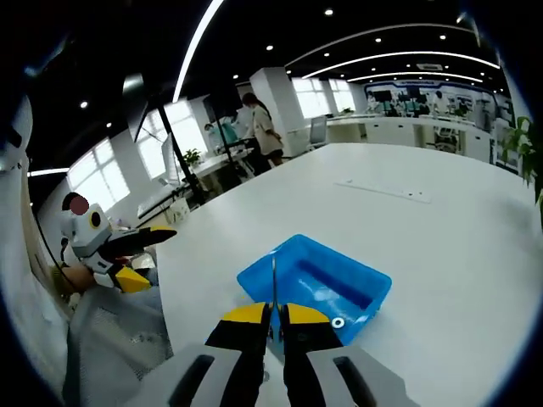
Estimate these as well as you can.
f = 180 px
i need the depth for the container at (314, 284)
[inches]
About 9.8 in.
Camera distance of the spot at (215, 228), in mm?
About 510 mm.
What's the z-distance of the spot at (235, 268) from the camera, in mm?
About 336 mm.
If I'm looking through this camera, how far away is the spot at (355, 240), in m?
About 0.304 m.
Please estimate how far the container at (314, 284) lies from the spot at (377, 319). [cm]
About 10.9 cm.
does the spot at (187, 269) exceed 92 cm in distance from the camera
No.
